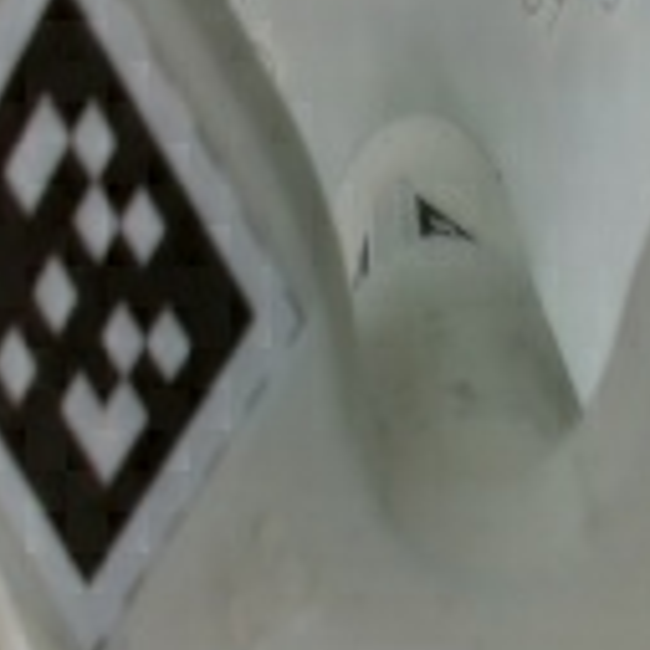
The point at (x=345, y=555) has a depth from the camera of 2.6 inches.
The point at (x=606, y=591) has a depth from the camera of 2.4 inches.
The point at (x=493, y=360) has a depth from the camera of 3.2 inches.
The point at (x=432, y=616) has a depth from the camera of 2.6 inches.
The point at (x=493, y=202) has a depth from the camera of 6.3 inches.
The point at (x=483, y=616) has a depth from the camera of 2.5 inches.
